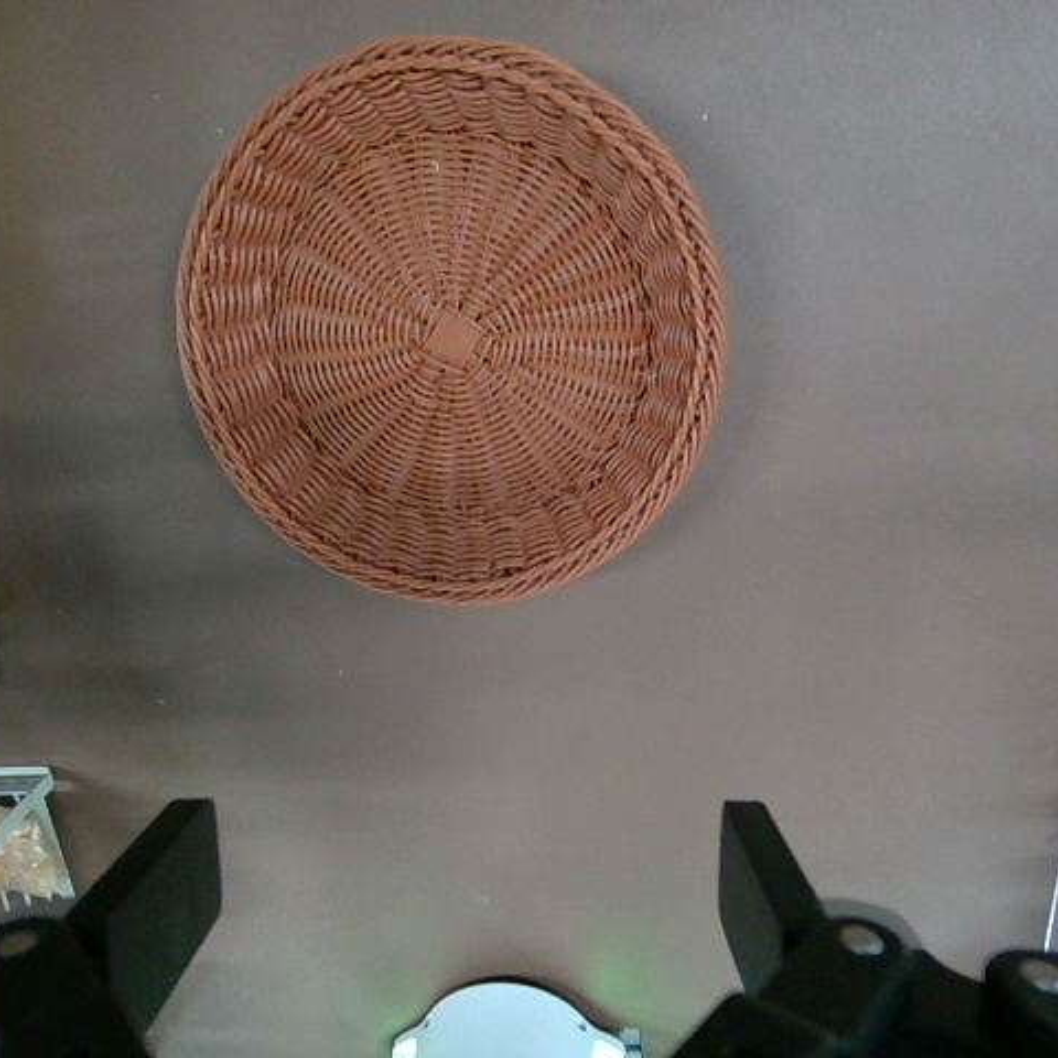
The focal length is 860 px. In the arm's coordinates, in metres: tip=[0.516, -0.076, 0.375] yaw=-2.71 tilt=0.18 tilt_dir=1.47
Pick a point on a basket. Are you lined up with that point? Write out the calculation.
Basket: at (452, 287)
Spot straight below the gripper: (569, 437)
Offset right in the image ≈ -0.065 m
Offset up in the image ≈ 0.086 m
Image right, in the arm's axes = (cos(yaw), sin(yaw)) = (cos(-2.71), sin(-2.71)) = (-0.908, -0.418)
Image up, in the arm's axes = (-sin(yaw), cos(yaw)) = (0.418, -0.908)
Move = offset right · image right + offset up · image up = -0.065 · (-0.908, -0.418) + 0.086 · (0.418, -0.908) = (0.095, -0.051) m
Goal = tip + move = (0.516, -0.076) + (0.095, -0.051) = (0.611, -0.127) m
Length of the move = √(0.095² + (-0.051)²) = 0.108 m
Lined up (within 0.02 m)? 0.108 ≥ 0.02, so no
